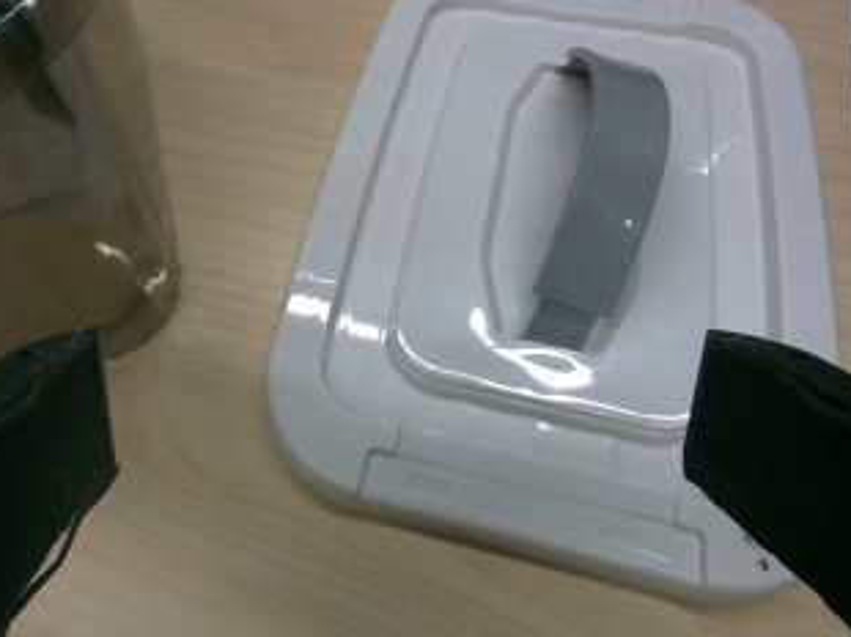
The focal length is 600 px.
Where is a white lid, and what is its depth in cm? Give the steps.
Location: (588, 295)
Endpoints: (318, 209), (835, 325)
Apparent span = sqrt((835 - 318)^2 + (325 - 209)^2) = 530 px
Physical span ≈ 17.2 cm
Distance from the camera = focal length * physical span / apparent span = 600 * 17.2 / 530 = 19.5 cm
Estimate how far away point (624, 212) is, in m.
0.173
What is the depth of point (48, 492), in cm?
7.2
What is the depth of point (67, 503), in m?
0.076
